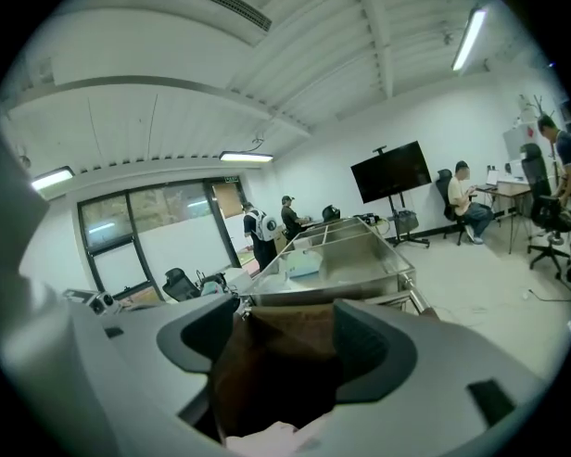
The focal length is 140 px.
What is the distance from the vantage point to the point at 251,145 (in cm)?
275.1

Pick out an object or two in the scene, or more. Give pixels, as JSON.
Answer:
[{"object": "pink garment", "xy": [269, 443]}]

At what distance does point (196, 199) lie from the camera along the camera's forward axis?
2678 millimetres

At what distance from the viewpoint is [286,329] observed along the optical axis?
300 mm

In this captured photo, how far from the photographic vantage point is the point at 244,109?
1.43 m

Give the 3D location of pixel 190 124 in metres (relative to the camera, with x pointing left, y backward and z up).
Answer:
(1.332, -1.457, 1.467)

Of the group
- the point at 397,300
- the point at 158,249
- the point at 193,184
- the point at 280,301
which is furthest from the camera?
the point at 193,184

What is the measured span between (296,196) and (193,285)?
293.5 cm

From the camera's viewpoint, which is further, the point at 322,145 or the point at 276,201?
the point at 276,201

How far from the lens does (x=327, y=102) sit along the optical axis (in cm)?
194.1

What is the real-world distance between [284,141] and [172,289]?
3.47 metres

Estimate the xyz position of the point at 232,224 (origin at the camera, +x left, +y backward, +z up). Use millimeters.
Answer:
(1272, -3205, 87)

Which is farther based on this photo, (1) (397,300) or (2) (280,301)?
(2) (280,301)

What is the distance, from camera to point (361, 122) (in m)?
2.18

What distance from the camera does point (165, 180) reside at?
210.0 centimetres

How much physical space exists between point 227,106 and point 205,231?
2.37 meters

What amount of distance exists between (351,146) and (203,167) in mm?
3047

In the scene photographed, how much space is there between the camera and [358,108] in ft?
6.89
